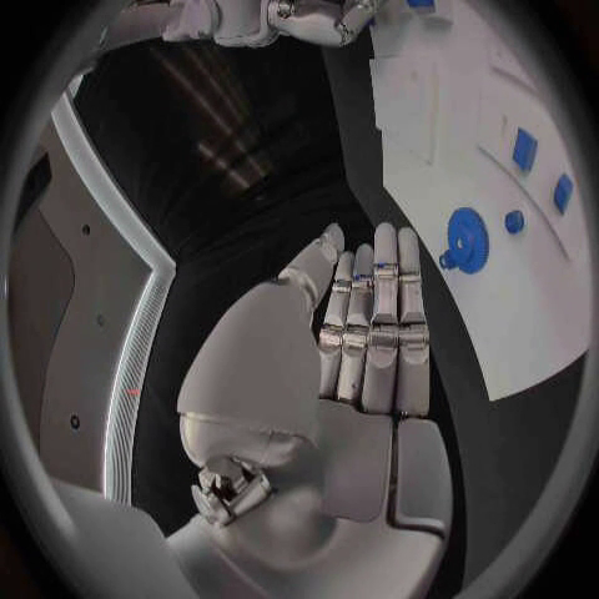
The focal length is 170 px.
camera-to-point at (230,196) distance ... 1072 mm.
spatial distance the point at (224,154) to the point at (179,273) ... 1025 mm.
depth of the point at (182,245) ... 1322 mm.
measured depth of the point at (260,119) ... 735 mm.
